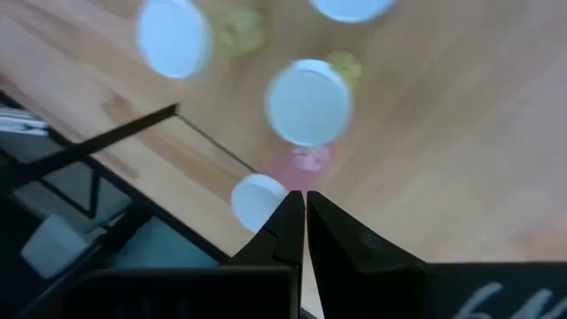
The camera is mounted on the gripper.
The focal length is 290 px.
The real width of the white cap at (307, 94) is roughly 1.1 inches.
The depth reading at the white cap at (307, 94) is 3.5 inches.
